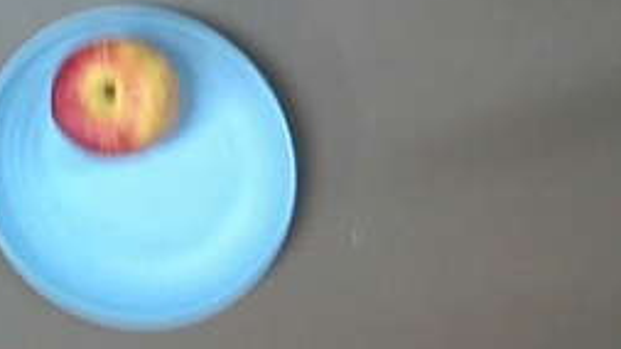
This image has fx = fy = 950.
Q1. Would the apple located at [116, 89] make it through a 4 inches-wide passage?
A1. yes

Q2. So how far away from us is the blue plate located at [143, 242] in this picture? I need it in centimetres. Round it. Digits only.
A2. 62

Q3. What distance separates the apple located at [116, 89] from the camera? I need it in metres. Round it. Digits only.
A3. 0.54

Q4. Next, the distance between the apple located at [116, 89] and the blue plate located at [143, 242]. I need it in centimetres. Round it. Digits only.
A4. 12

